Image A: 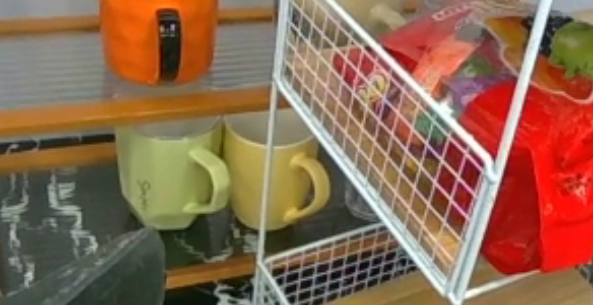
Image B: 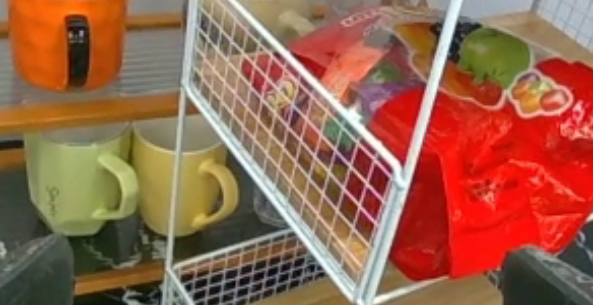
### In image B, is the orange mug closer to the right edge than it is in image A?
no

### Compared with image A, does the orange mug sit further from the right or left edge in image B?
right

